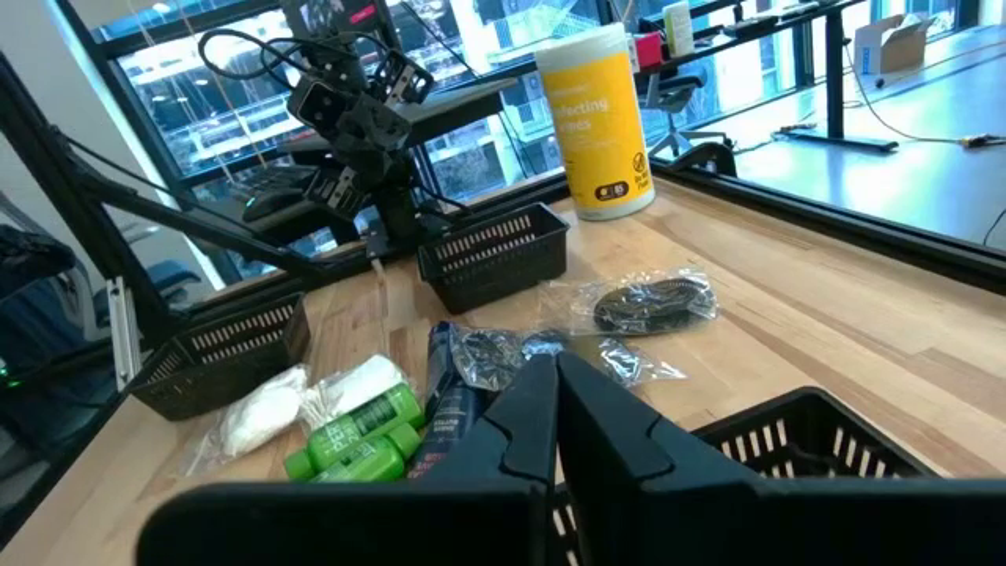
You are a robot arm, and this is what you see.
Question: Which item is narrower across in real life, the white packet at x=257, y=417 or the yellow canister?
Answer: The white packet

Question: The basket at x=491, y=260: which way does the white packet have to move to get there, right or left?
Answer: Right

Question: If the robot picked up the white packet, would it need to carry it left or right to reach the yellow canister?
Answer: Right

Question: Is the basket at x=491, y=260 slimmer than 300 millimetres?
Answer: Yes

